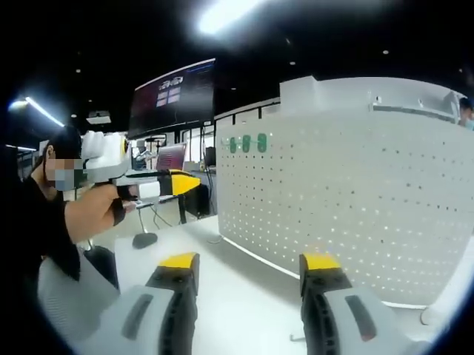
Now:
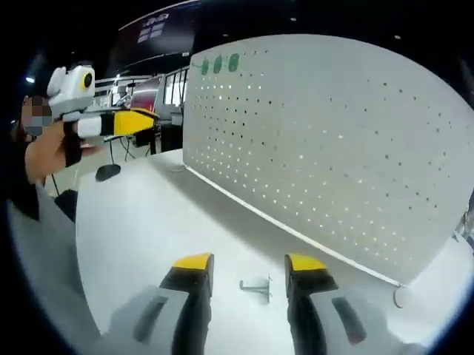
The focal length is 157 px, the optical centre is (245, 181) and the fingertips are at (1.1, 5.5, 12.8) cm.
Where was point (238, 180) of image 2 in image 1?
[270, 240]
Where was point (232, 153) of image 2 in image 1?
[264, 217]
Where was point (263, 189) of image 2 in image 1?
[293, 245]
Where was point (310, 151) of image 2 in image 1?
[332, 207]
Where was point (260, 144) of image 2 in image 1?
[287, 207]
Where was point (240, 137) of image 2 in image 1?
[269, 202]
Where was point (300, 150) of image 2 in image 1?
[323, 207]
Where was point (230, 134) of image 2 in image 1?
[260, 200]
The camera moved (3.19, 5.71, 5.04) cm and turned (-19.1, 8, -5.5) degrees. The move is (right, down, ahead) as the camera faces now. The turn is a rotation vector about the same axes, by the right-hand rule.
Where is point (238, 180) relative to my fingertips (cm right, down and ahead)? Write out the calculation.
Match in image 1: (270, 240)
Lens distortion: too large to triangulate
Depth by eye ~ 34.7 cm
Right of the camera ~ -1.7 cm
Down from the camera ~ -0.1 cm
Offset = (right, down, depth) - fingertips = (-1.7, -0.1, 34.7) - (1.1, 5.5, 12.8) = (-2.8, -5.6, 21.9) cm
Between the fingers? no
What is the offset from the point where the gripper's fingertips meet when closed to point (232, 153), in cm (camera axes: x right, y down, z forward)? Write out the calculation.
Match in image 1: (264, 217)
Lens distortion: too large to triangulate
Depth by eye ~ 33.3 cm
Right of the camera = (x - centre x) * depth / focal length = (232 - 245) * 33.3 / 157 = -2.8 cm
Down from the camera = (y - centre y) * depth / focal length = (153 - 181) * 33.3 / 157 = -5.9 cm
Offset = (right, down, depth) - fingertips = (-2.8, -5.9, 33.3) - (1.1, 5.5, 12.8) = (-3.9, -11.4, 20.5) cm
Between the fingers? no
